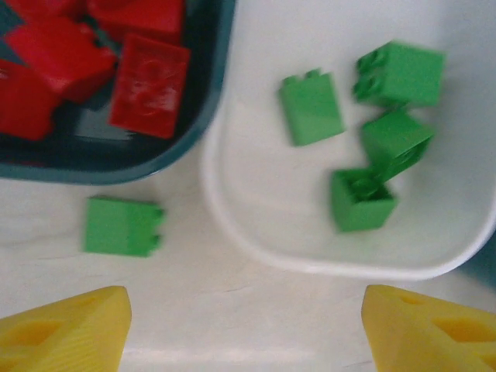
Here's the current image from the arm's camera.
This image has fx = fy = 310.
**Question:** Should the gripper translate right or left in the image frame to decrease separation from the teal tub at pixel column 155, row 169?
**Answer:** left

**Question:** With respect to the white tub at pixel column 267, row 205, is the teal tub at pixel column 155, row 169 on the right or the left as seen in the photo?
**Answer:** left

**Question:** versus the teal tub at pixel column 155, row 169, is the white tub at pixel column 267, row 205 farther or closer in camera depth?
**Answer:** farther

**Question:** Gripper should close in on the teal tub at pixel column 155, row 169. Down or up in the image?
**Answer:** up

